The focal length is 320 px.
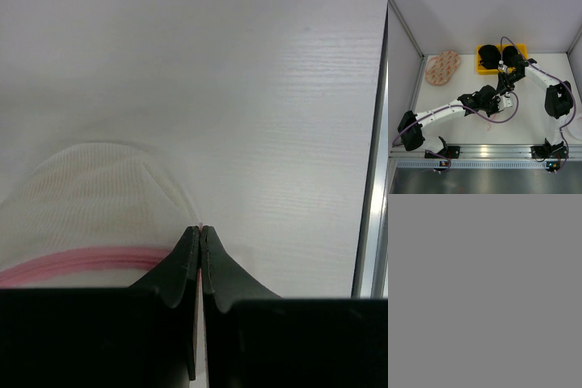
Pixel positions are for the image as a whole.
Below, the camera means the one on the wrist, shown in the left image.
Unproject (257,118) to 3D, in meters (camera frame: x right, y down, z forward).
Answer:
(0.053, -0.063, 0.263)

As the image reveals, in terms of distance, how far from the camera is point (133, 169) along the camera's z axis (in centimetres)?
26.2

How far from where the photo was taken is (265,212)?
0.270m

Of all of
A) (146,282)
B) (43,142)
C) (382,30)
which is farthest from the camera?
(43,142)

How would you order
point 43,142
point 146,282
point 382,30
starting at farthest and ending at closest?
point 43,142 > point 382,30 > point 146,282

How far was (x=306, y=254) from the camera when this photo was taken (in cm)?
27.0

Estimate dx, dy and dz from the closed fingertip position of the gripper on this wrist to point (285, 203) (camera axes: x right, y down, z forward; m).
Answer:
(0.075, -0.011, 0.118)

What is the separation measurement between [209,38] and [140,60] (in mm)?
60

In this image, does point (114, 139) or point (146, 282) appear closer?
point (146, 282)

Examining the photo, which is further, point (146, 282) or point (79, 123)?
point (79, 123)

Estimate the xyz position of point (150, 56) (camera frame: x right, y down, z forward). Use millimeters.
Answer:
(-37, -117, 269)

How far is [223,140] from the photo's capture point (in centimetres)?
26.8

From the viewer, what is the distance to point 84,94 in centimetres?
27.9

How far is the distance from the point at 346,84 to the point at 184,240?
0.694 feet

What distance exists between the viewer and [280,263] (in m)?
0.273

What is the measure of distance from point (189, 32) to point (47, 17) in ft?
0.417

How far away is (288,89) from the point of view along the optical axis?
25.8cm

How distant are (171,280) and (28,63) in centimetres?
28.2

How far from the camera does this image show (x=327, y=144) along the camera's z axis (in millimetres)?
259

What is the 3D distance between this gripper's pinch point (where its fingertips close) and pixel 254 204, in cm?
13.2

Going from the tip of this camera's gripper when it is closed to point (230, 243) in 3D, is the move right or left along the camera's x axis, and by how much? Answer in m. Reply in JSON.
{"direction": "right", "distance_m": 0.029}

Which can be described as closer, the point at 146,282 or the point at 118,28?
the point at 146,282

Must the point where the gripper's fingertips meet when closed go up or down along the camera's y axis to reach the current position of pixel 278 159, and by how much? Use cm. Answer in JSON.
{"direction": "up", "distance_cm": 4.9}

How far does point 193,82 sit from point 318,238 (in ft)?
0.558

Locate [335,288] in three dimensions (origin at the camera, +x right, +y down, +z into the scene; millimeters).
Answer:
(122, 82, 270)

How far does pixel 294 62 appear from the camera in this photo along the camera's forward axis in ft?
0.838

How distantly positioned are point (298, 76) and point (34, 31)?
23.3 cm
